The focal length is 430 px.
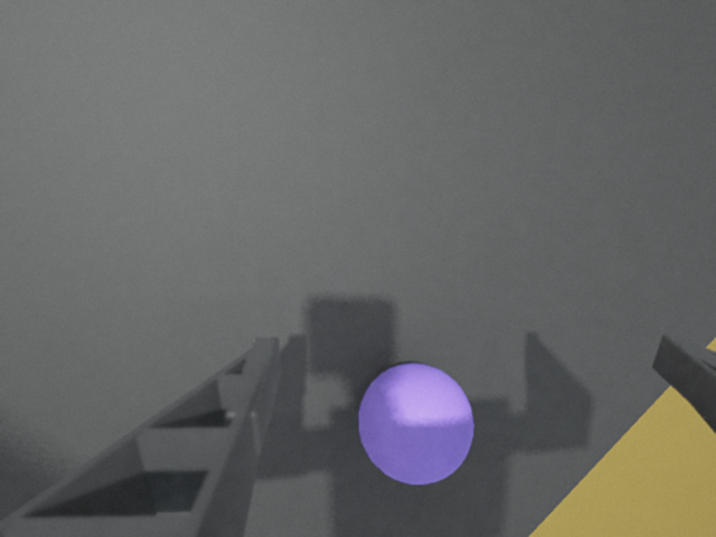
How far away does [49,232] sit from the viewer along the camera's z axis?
0.443 feet

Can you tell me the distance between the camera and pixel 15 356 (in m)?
0.139

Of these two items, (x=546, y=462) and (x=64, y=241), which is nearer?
(x=64, y=241)

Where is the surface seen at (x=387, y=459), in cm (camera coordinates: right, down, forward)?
(1.0, 6.5, 14.5)

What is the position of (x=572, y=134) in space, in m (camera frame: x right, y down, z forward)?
(0.092, -0.058, 0.184)

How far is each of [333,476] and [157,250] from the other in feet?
0.382

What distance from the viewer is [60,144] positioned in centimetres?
13.2

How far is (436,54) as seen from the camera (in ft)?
0.525

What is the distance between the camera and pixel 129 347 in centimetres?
14.8

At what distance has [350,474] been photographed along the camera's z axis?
0.183m

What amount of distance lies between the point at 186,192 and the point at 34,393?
0.274 feet

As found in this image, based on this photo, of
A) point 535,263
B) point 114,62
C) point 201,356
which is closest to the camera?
point 114,62

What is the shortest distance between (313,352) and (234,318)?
0.034 meters

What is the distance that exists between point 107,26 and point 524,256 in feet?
0.571

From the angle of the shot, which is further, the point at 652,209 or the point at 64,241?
the point at 652,209

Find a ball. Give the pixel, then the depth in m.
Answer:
[415,424], 0.142 m

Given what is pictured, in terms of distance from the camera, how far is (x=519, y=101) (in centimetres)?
17.3

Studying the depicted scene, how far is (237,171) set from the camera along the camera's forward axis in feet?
0.484
